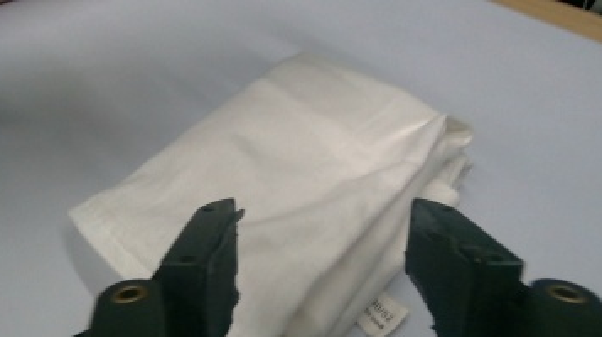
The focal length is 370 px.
So how far away from us is the white cloth in this picture? Depth: 19.2 centimeters.
The small label: how long? I'd put the small label at 2.1 centimeters.
Estimate the real-world distance between the small label seen at (x=381, y=315) and the white cloth seen at (x=322, y=147). Approximately 8.8 centimeters.
